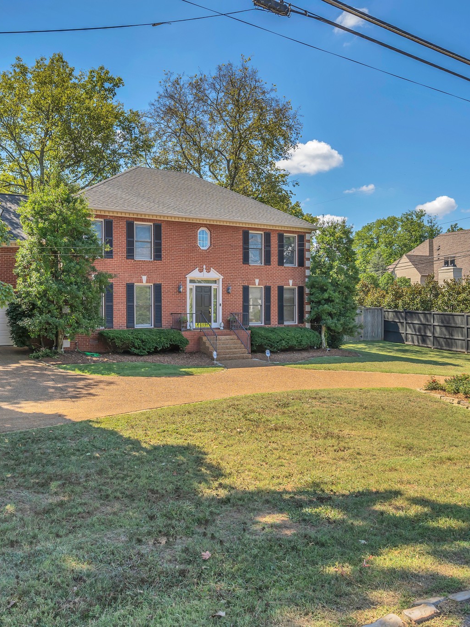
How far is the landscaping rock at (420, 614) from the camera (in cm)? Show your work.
Opposite edges: (406, 617), (436, 608)
True size ≈ 19.3 cm
Size in pixels = √((436 - 406)² + (617 - 608)²) = 31 px
Focal length ≈ 470 px
Depth = focal length × true size / size in pixels = 470 × 19.3 / 31 = 292.6 cm
